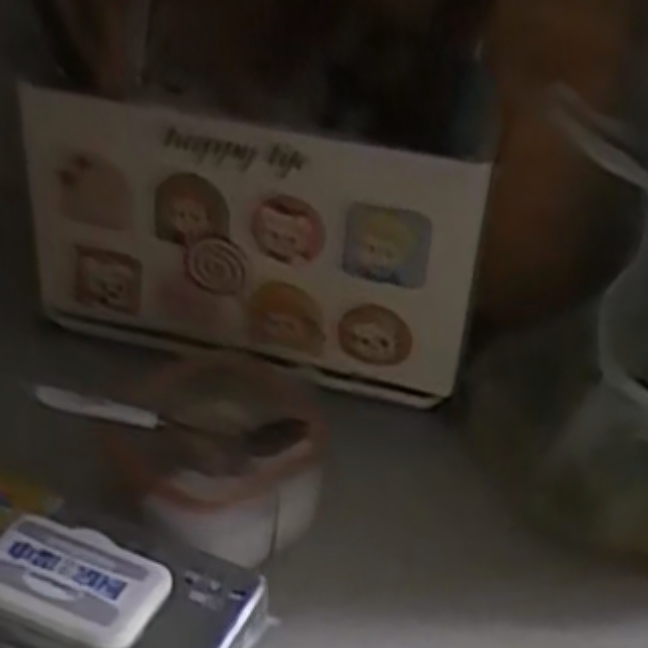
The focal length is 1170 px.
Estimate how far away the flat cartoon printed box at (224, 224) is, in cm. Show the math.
Opposite edges: (28, 203), (473, 283)
Real size ≈ 33.7 cm
Size in the image = sqrt((473 - 28)^2 + (283 - 203)^2) = 452 px
Distance = focal length * real size / size in the image = 1170 * 33.7 / 452 = 87.2 cm
